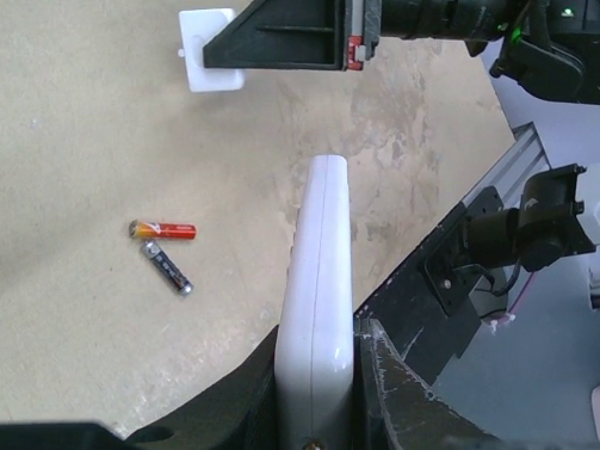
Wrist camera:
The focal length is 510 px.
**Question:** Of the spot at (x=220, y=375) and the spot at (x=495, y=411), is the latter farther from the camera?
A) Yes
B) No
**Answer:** A)

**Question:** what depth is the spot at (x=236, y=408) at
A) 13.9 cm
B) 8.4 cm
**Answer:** B)

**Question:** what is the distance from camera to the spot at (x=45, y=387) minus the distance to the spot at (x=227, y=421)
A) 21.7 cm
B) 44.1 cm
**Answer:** A)

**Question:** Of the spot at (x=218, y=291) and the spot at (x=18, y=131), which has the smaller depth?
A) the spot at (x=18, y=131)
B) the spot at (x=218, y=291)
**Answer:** A)

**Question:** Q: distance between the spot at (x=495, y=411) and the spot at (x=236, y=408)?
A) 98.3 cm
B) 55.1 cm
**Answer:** B)

